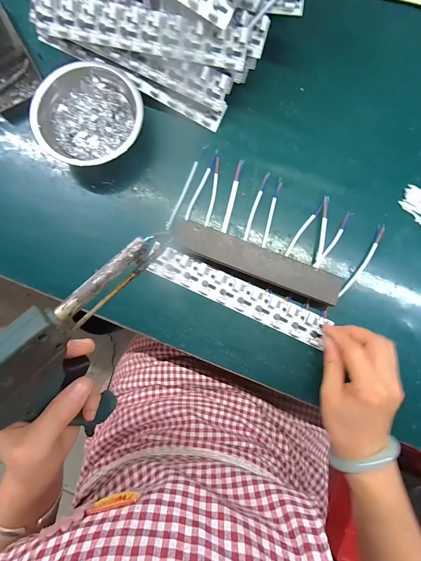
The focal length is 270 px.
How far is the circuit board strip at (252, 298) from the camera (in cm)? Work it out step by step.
Endpoints: (157, 257), (322, 332)
Actual size ≈ 22.4 cm
Size in the image = √((322 - 157)² + (332 - 257)²) = 181 px
Distance = focal length × actual size / size in the image = 270 × 22.4 / 181 = 33.4 cm
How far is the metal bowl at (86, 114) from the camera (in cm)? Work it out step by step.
Endpoints: (29, 114), (144, 114)
Actual size ≈ 14.3 cm
Size in the image = 144 - 29 = 115 px
Distance = focal length × actual size / size in the image = 270 × 14.3 / 115 = 33.6 cm
